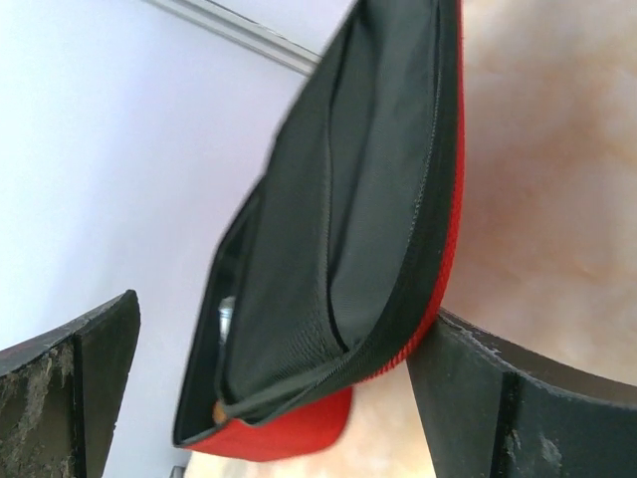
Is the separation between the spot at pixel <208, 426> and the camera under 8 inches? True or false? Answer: false
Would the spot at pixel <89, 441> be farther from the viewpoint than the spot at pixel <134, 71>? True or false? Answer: false
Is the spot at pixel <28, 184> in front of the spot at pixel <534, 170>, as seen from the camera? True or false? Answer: false
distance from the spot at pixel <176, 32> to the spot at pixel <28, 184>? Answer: 12.2 inches
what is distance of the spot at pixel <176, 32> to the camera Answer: 23.8 inches
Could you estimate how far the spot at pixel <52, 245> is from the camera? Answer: 24.2 inches
